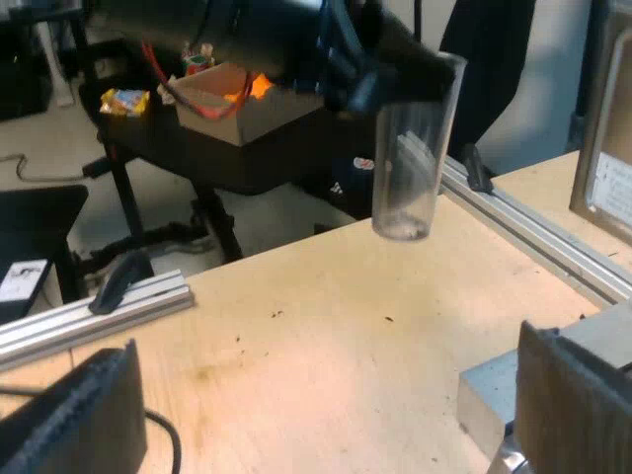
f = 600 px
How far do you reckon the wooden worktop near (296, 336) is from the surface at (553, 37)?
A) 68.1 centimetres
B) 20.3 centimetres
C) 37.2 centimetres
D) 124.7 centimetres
D
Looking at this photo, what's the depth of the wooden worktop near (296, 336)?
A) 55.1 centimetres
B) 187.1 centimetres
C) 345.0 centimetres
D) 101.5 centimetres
A
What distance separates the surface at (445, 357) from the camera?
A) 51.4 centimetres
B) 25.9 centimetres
A
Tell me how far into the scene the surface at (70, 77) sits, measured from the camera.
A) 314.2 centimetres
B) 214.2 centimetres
A
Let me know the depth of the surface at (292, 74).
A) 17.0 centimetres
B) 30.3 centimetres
B
